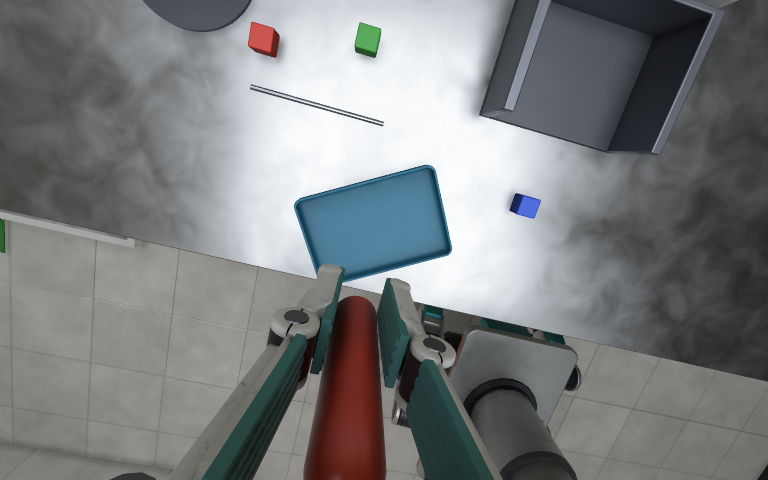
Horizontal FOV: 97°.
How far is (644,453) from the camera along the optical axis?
5.540ft

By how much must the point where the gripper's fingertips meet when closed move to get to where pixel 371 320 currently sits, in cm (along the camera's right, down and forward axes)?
(0.5, 0.6, 0.0)

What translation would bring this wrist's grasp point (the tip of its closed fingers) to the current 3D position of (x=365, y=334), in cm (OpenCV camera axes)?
(0.3, 0.9, -1.7)

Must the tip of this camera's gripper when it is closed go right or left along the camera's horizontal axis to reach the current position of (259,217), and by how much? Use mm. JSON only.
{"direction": "left", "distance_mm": 149}

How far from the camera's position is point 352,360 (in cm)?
13.1

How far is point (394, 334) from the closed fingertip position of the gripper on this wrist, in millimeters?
37

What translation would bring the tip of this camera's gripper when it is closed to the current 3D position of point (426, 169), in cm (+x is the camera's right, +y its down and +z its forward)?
(6.5, -12.2, 26.2)

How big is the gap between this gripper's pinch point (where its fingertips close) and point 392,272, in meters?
0.30

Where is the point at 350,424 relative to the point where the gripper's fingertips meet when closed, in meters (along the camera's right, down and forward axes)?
(0.002, 0.021, -0.068)

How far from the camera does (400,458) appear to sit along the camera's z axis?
1632 millimetres

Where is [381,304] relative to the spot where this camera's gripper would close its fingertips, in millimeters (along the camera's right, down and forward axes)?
(10, 1, 12)

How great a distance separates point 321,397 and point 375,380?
2.1cm

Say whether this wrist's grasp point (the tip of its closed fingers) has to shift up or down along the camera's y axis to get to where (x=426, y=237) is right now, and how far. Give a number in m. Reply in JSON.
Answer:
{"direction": "up", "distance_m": 0.037}

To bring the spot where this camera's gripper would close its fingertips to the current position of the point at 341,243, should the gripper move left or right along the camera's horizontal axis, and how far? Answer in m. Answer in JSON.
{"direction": "left", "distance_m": 0.045}

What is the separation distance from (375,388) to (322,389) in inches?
0.74

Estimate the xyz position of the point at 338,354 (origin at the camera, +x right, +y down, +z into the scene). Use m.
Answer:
(-0.018, 0.046, 0.136)

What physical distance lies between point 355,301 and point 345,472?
0.10 metres

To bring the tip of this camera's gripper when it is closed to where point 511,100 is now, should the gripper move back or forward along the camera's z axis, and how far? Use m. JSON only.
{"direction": "forward", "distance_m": 0.173}

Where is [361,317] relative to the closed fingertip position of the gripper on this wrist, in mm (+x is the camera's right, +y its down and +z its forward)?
(1, 4, -4)

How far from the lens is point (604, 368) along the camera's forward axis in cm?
154.5
